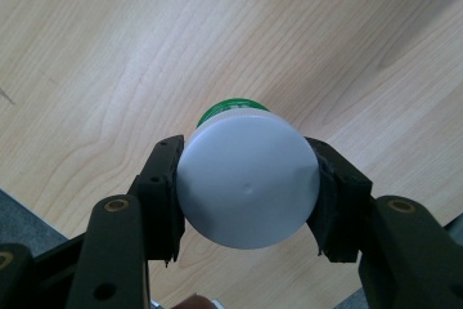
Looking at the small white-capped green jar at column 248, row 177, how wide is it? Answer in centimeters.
Something like 4.4 cm.
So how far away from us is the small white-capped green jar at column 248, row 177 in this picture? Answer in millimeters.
Its depth is about 84 mm.
